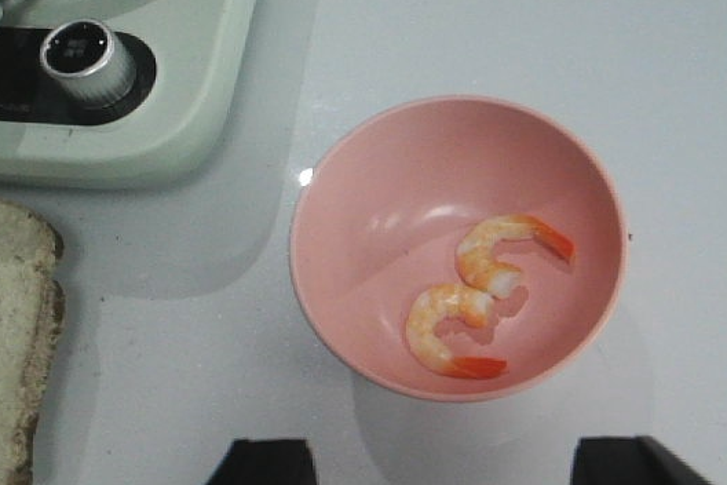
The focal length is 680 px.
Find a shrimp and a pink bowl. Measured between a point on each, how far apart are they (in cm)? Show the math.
Shrimp: at (449, 301), depth ≈ 31.4 cm
Pink bowl: at (437, 164), depth ≈ 32.0 cm
Offset in the image plane ≈ 6.5 cm
Depth offset = 32.0 - 31.4 = 0.6 cm
Total distance = √(offset in the image plane² + depth offset²) = √(6.5² + 0.6²) = 6.5 cm
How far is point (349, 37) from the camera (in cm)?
39.3
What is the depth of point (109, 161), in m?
0.299
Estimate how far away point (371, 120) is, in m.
0.297
